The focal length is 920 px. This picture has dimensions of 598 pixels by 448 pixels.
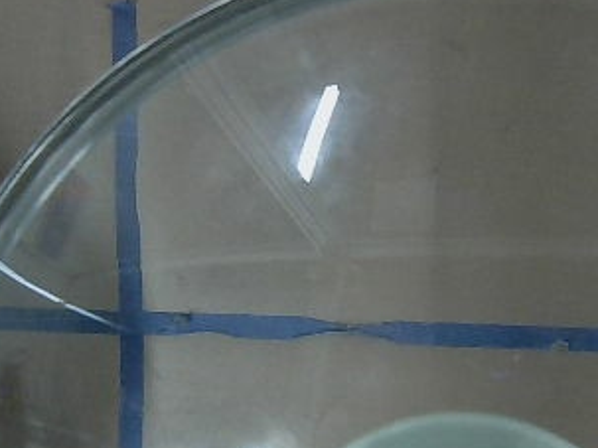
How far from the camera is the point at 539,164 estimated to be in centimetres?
35.1

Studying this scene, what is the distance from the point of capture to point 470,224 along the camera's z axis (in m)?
0.360

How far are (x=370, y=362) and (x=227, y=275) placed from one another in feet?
0.220

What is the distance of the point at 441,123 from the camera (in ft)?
1.149

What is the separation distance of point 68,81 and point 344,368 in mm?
158

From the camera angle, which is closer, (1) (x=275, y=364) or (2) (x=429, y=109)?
(2) (x=429, y=109)

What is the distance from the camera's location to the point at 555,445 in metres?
0.160

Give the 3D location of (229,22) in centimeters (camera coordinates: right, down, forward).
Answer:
(-1.5, -4.3, 20.4)

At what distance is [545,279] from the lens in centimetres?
35.7

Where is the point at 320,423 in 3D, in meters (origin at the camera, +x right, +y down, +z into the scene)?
(0.009, 0.081, 0.368)

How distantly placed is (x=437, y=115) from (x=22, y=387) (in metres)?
0.196

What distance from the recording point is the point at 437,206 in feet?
1.181

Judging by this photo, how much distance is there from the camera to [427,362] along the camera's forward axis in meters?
0.365

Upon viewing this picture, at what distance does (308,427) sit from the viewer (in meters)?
0.368

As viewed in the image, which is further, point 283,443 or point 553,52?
point 283,443

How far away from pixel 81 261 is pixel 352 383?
0.384 feet

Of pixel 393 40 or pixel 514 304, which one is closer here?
pixel 393 40

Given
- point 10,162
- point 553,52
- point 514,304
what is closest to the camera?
point 553,52

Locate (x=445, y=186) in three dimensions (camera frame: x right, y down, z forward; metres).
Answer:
(0.057, -0.015, 0.358)

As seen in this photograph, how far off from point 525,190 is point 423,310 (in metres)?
0.063

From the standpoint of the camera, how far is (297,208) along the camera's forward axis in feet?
1.181

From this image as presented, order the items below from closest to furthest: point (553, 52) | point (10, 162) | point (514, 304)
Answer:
1. point (553, 52)
2. point (514, 304)
3. point (10, 162)

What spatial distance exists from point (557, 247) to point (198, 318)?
147 millimetres
